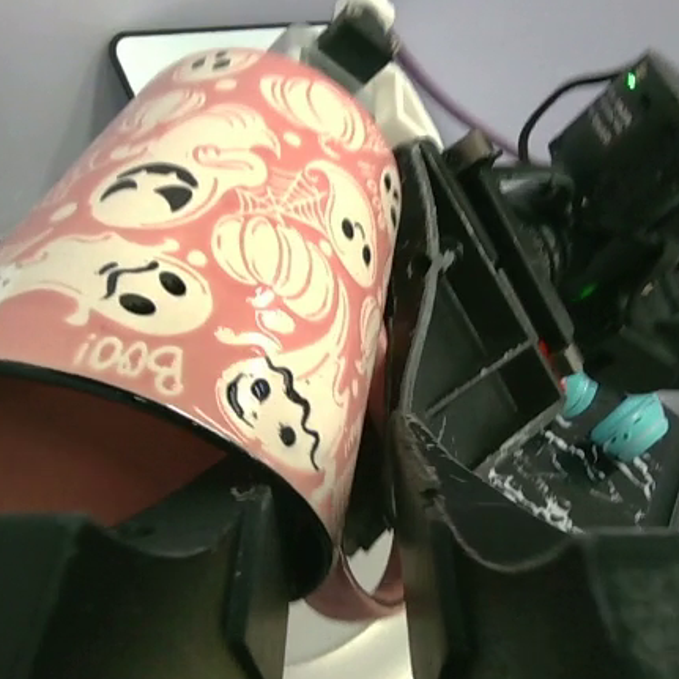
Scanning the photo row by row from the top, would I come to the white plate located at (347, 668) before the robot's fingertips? No
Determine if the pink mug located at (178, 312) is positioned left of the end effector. Yes
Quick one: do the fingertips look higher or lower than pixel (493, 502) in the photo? Higher
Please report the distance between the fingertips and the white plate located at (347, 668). ~25.7cm
